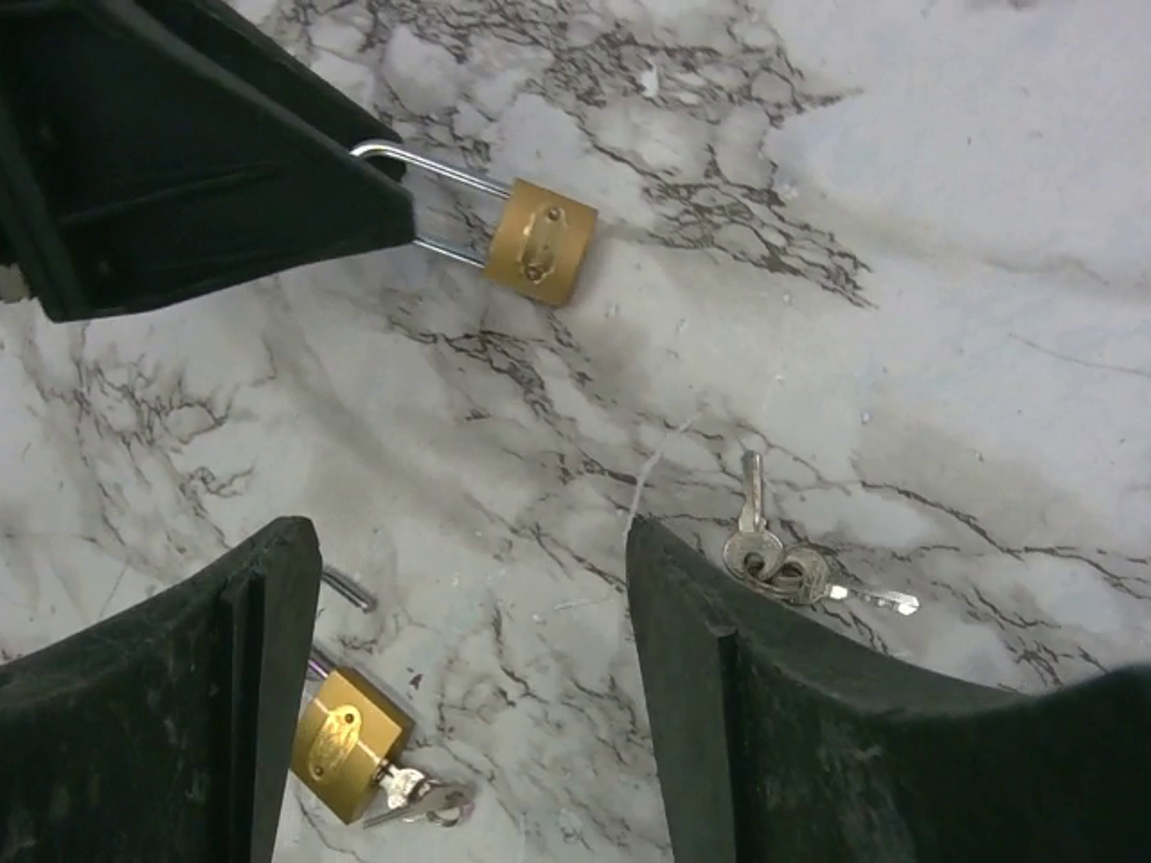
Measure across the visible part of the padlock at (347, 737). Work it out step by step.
Physical size ≈ 3.8 cm
Endpoints: (315, 793), (376, 689)
Size in pixels = sqrt((376 - 315)^2 + (793 - 689)^2) = 121 px
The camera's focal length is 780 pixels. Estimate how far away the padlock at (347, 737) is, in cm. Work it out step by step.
Distance from the camera = focal length * physical size / size in pixels = 780 * 3.8 / 121 = 24.5 cm
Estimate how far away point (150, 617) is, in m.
0.096
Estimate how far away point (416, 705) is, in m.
0.244
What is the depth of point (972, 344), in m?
0.189
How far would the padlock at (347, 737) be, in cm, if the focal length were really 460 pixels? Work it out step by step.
Distance from the camera = focal length * physical size / size in pixels = 460 * 3.8 / 121 = 14.4 cm
